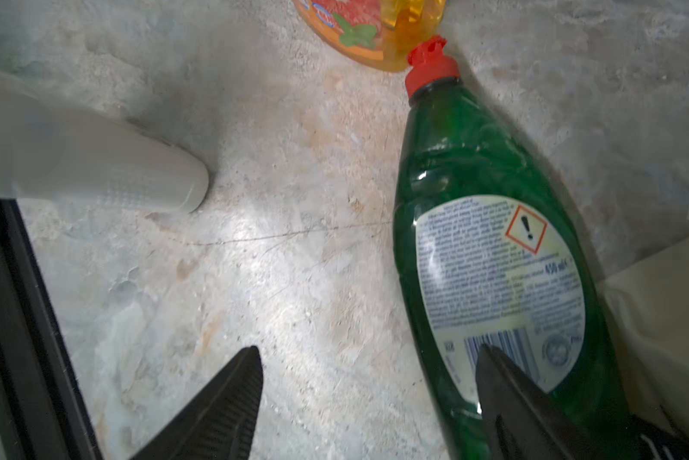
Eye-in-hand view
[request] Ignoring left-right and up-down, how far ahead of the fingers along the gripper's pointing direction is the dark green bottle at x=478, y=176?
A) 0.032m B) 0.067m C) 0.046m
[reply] B
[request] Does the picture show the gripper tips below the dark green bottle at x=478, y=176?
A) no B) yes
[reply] B
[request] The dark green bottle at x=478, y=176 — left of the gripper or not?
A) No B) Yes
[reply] A
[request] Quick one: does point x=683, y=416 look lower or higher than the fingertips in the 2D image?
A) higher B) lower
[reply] B
